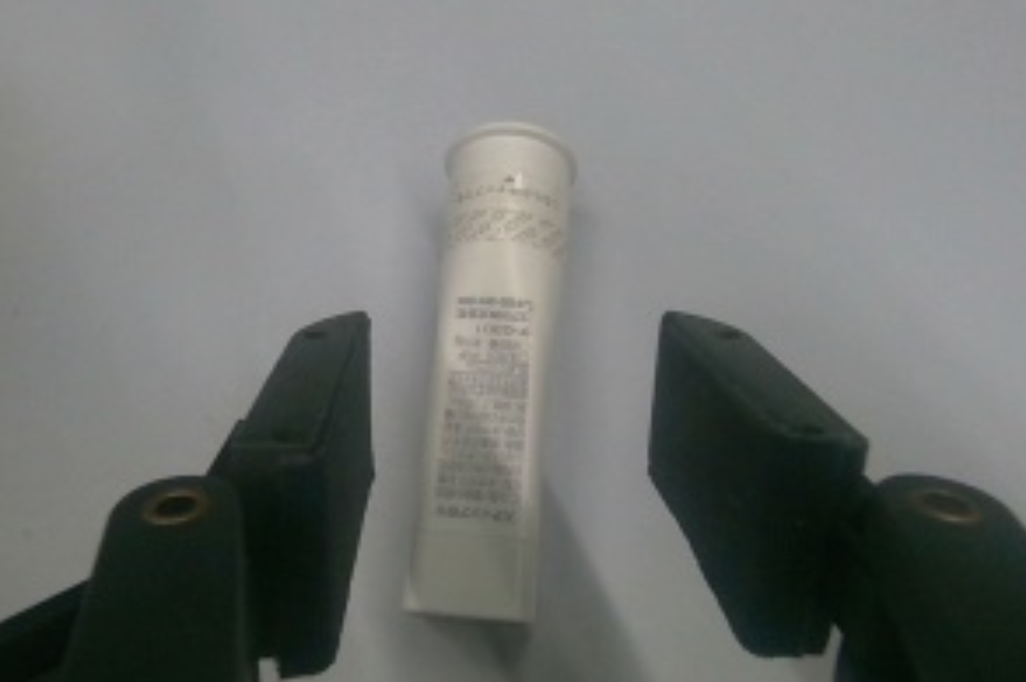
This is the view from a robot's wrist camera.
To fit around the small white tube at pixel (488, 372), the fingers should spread 0.018m.
